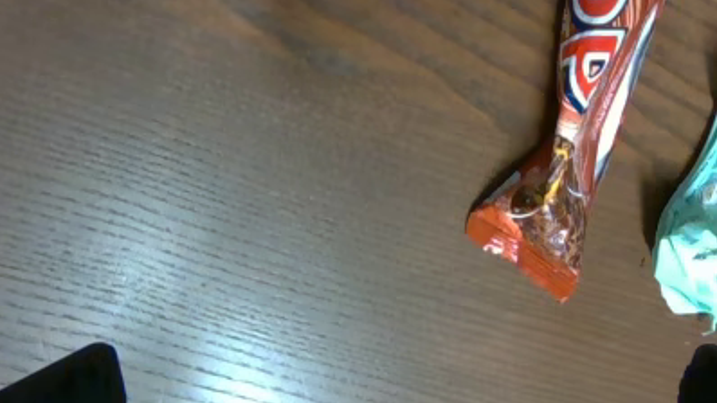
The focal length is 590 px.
Euclidean the point at [299, 288]–the point at [289, 40] (m): 0.102
front-most of the point at [716, 337], the point at [357, 132]: point at [357, 132]
the point at [240, 141] depth value (m): 0.232
the point at [299, 288] depth (from camera) (m): 0.251
the point at [8, 26] observed depth (m): 0.212
camera range to the point at [289, 40] (m): 0.224
